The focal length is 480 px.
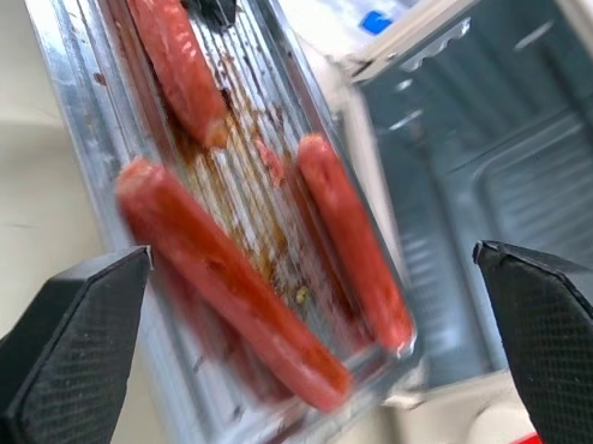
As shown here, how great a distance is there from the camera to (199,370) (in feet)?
0.47

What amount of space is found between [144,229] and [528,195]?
14.83 inches

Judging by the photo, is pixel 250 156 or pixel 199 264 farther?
pixel 250 156

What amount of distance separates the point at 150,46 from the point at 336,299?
5.00 inches

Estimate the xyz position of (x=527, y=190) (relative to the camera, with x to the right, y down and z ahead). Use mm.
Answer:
(205, -28, 419)

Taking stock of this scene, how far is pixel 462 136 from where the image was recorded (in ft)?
1.46

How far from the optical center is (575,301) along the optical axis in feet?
0.23

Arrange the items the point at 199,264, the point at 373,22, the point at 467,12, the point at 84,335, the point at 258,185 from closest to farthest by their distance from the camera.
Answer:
the point at 84,335 → the point at 199,264 → the point at 258,185 → the point at 467,12 → the point at 373,22

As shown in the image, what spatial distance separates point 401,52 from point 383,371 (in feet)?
0.85

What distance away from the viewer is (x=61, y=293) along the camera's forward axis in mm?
71

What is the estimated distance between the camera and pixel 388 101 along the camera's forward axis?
406 mm

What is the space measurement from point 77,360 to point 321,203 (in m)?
0.16

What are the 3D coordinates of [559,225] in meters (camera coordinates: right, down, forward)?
(0.220, 0.002, 0.393)

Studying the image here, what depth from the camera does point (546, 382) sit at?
78 mm

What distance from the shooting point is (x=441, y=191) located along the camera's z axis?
0.46 meters

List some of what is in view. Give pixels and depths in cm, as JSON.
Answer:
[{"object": "sausages", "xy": [225, 282], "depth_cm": 14.5}]

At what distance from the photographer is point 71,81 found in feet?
0.47

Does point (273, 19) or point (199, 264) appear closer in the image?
point (199, 264)
